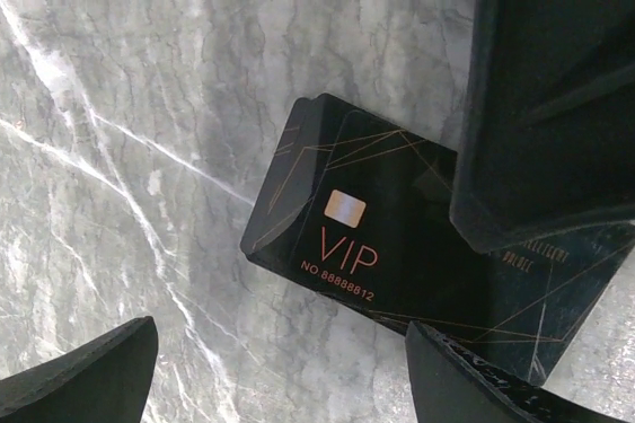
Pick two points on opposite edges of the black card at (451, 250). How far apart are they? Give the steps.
Physical span: about 10.3 cm
Edge pixels: (269, 172), (589, 310)
Apparent span = sqrt((589 - 269)^2 + (310 - 172)^2) = 348 px
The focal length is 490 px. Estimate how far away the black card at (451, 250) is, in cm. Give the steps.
Distance from the camera = focal length * physical span / apparent span = 490 * 10.3 / 348 = 14.5 cm
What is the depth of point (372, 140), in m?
0.143
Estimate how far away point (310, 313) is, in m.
0.165
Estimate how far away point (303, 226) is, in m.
0.156
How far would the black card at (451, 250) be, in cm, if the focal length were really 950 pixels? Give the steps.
Distance from the camera = focal length * physical span / apparent span = 950 * 10.3 / 348 = 28.1 cm
